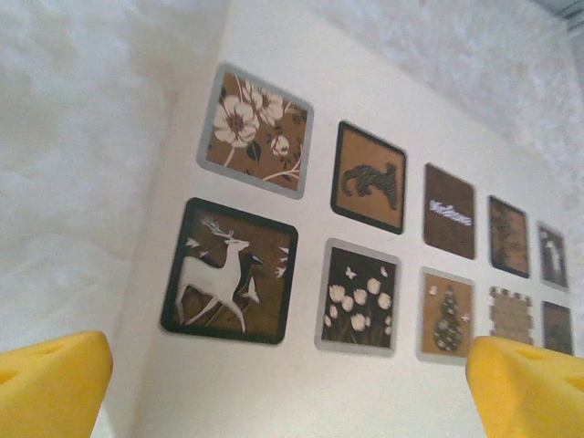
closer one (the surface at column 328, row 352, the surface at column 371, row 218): the surface at column 328, row 352
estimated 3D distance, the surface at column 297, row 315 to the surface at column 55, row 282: 111 mm
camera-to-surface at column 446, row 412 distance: 147 mm
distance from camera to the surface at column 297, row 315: 117 mm
